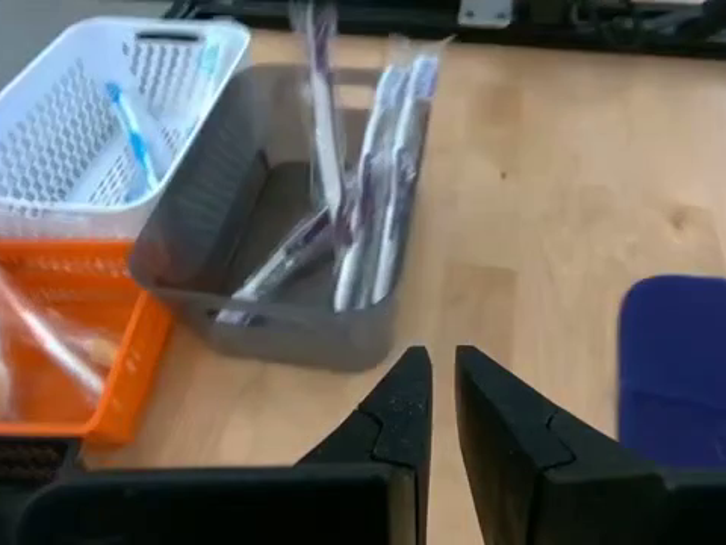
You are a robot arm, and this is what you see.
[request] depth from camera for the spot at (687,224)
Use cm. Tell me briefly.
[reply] The camera sees the spot at (687,224) at a depth of 33.6 cm.
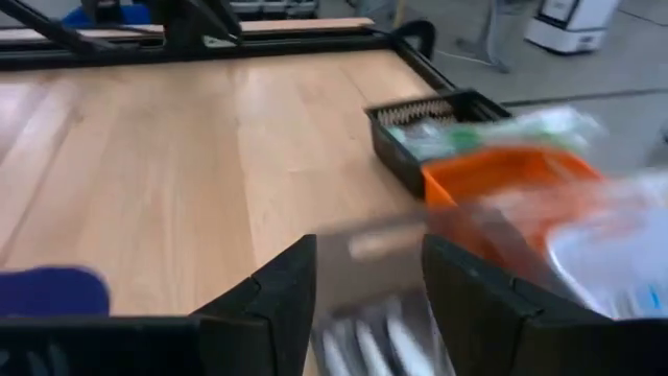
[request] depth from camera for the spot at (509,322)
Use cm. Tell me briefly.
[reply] The camera sees the spot at (509,322) at a depth of 6.1 cm.
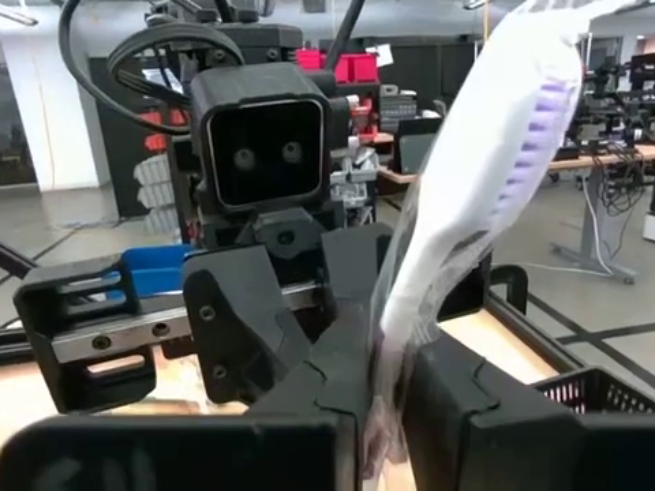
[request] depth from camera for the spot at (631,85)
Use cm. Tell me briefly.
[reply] The camera sees the spot at (631,85) at a depth of 345.6 cm.
